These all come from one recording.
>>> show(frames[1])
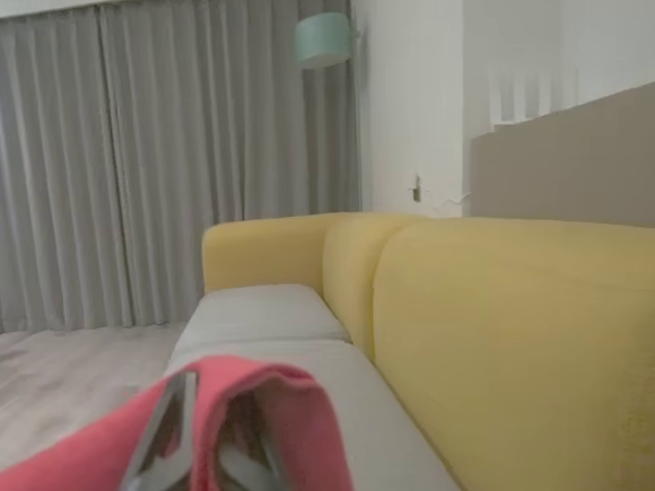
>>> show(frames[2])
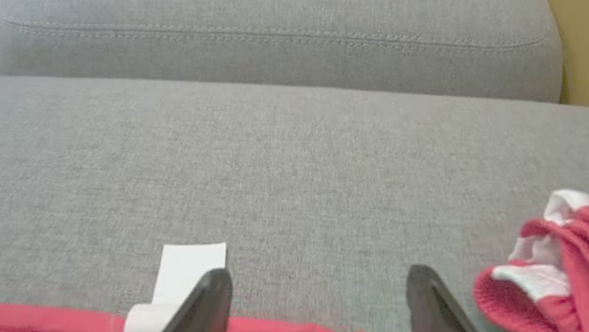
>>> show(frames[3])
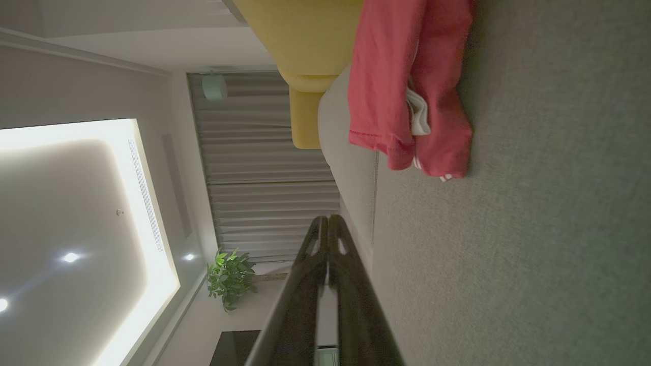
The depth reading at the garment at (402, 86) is 0.17 metres.
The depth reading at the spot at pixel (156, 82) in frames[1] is 3.60 metres.
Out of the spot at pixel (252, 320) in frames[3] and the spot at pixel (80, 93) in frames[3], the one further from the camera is the spot at pixel (252, 320) in frames[3].
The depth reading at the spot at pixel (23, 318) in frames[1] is 3.61 metres.
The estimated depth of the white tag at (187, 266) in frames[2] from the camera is 0.17 metres.
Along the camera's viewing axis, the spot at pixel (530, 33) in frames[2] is 0.40 metres out.
